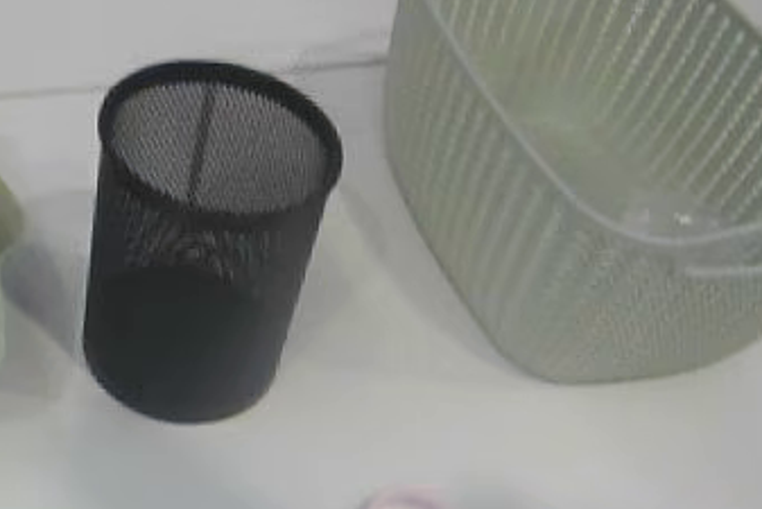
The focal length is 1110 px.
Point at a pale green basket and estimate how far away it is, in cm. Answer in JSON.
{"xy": [622, 177], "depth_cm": 56.2}
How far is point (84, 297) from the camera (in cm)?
42.5
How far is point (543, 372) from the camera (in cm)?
46.5
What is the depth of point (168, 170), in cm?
42.5
